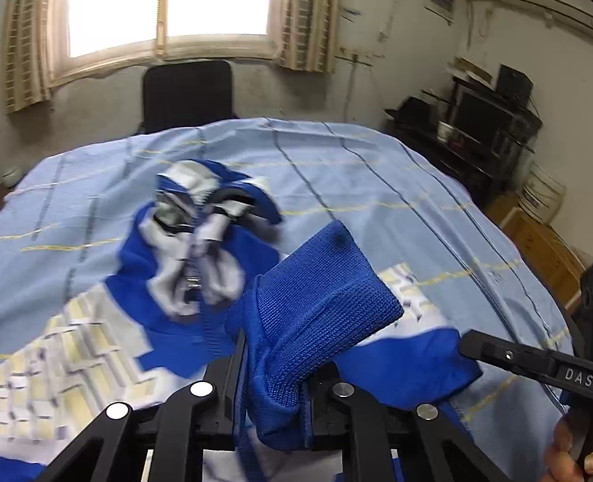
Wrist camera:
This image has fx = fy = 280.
Question: Give the depth of pixel 294,179 relative to the camera.
Answer: ~17.5 in.

Question: What is the distance between pixel 321,60 and pixel 252,472, measured point to point?
Answer: ~54.3 in.

Question: Is pixel 314,370 more distant from the camera than 2 in? True or false?
Answer: True.

Question: Say how far pixel 110,381 is from pixel 314,370.
Answer: ~7.0 in.

Question: Pixel 308,114 — depth?
Answer: ~53.7 in.

Question: pixel 111,231 vs pixel 252,472, which is further away
Answer: Pixel 111,231.

